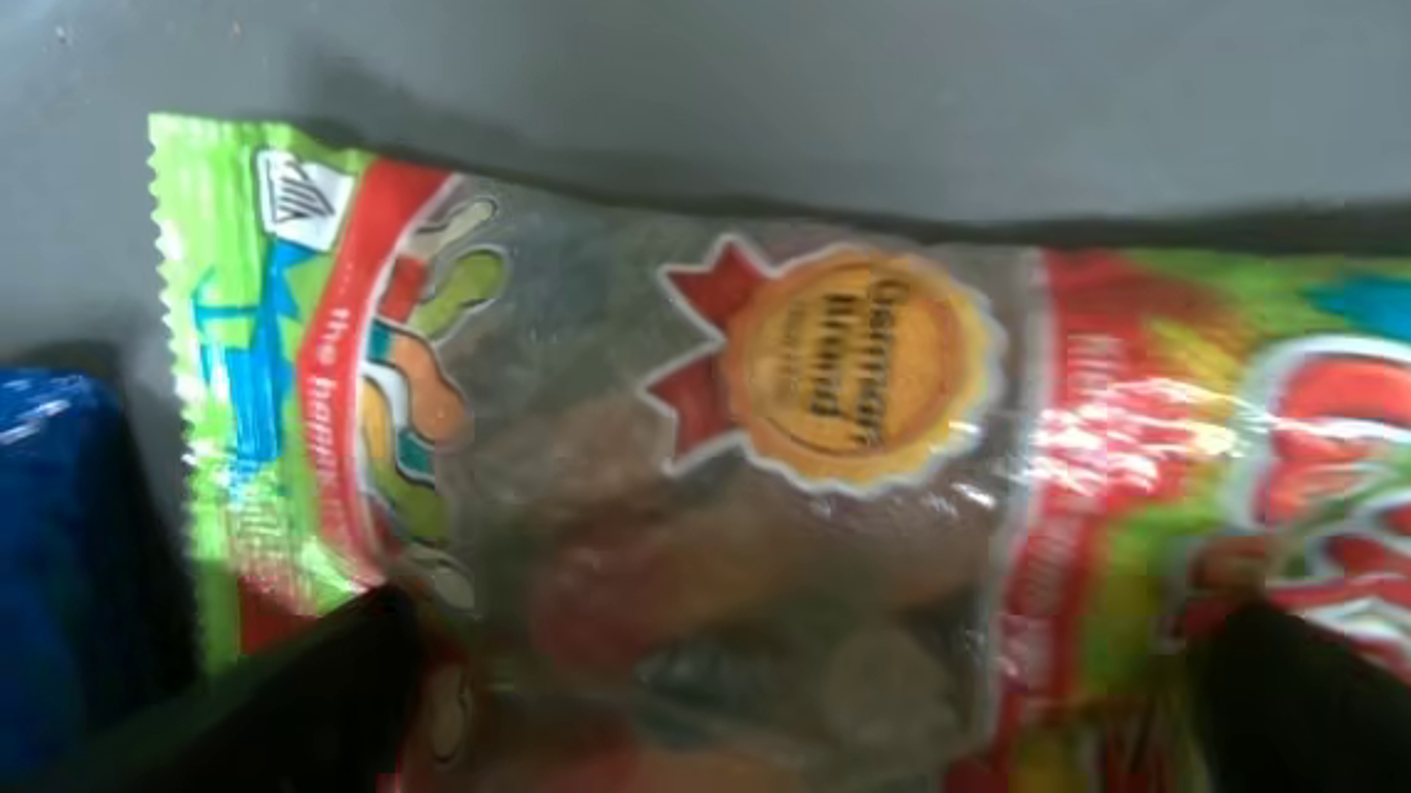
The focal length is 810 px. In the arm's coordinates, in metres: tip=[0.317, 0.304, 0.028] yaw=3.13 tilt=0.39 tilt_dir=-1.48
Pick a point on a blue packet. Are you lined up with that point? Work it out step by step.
Blue packet: pixel (50, 524)
Going straight down, the gripper lands at: (786, 635)
Error right in the image ≈ -0.089 m
Error up in the image ≈ 0.012 m
Image right, in the arm's axes = (cos(yaw), sin(yaw)) = (cos(3.13), sin(3.13)) = (-1.000, 0.012)
Image up, in the arm's axes = (-sin(yaw), cos(yaw)) = (-0.012, -1.000)
Move = error right × image right + error up × image up = -0.089 × (-1.000, 0.012) + 0.012 × (-0.012, -1.000) = (0.089, -0.013) m
New position = tip + move = (0.317, 0.304) + (0.089, -0.013) = (0.406, 0.291) m
Length of the move = √(0.089² + (-0.013)²) = 0.090 m
Lined up (within 0.02 m)? 0.090 ≥ 0.02, so no
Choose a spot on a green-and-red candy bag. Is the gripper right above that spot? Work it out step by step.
Green-and-red candy bag: pixel (816, 401)
Going straight down, the gripper lands at: (786, 635)
Error right in the image ≈ 0.004 m
Error up in the image ≈ 0.030 m
Image right, in the arm's axes = (cos(yaw), sin(yaw)) = (cos(3.13), sin(3.13)) = (-1.000, 0.012)
Image up, in the arm's axes = (-sin(yaw), cos(yaw)) = (-0.012, -1.000)
Move = error right × image right + error up × image up = 0.004 × (-1.000, 0.012) + 0.030 × (-0.012, -1.000) = (-0.004, -0.030) m
New position = tip + move = (0.317, 0.304) + (-0.004, -0.030) = (0.313, 0.274) m
Length of the move = √((-0.004)² + (-0.030)²) = 0.030 m
Lined up (within 0.02 m)? 0.030 ≥ 0.02, so no
